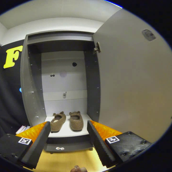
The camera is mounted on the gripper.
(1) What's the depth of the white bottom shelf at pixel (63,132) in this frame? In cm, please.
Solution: Around 34.4 cm.
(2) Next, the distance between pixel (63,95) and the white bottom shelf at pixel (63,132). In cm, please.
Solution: About 32.5 cm, straight-line.
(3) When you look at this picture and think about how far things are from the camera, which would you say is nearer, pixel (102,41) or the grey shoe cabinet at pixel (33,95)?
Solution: The closer one is pixel (102,41).
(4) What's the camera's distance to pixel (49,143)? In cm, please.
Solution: Somewhere near 38.0 cm.
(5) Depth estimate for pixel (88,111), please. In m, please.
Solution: Looks like 0.592 m.
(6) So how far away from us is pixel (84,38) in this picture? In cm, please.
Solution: Pixel (84,38) sits about 33.1 cm away.
